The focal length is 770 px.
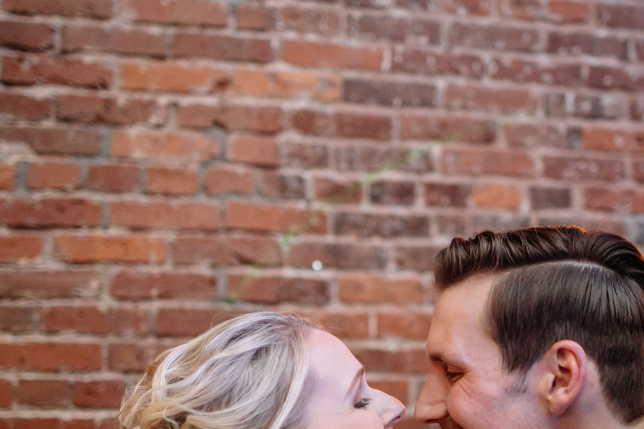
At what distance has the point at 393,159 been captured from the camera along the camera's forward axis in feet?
7.60

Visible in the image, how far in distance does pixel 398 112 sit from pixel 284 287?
2.07ft

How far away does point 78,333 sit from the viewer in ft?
7.32

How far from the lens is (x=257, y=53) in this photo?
2.36 meters

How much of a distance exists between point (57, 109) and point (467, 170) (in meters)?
1.20

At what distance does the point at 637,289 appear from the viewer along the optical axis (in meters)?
1.50

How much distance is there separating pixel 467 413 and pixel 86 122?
1416mm

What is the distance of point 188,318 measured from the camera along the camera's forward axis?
7.33 feet

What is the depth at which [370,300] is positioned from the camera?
2253mm

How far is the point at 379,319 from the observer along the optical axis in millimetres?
2244

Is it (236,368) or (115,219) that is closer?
(236,368)

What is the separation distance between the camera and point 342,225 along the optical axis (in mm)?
2285

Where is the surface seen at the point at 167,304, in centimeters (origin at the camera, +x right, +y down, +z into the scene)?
(-43, 26, 224)

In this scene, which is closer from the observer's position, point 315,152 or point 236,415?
point 236,415

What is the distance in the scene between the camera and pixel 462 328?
1591mm

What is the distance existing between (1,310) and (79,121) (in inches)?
22.5

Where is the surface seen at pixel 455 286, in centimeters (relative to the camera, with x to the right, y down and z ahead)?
(30, 16, 168)

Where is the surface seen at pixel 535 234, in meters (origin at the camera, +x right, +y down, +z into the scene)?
(0.46, 0.04, 1.59)

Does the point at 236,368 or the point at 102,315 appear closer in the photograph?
the point at 236,368

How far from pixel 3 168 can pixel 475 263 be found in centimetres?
140

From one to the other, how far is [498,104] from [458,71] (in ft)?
0.52
